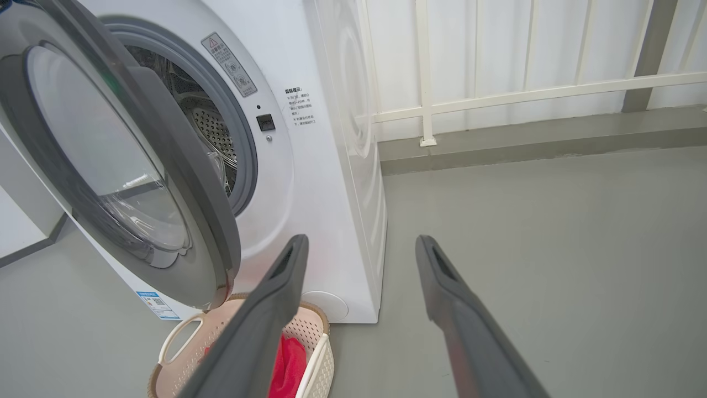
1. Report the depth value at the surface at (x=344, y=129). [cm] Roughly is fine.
40 centimeters.
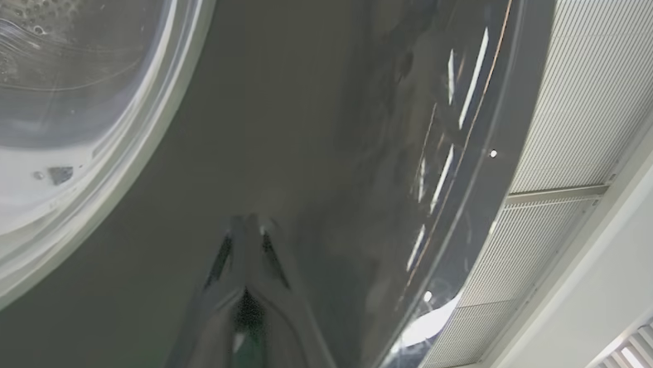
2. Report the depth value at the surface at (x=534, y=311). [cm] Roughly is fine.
245 centimeters.
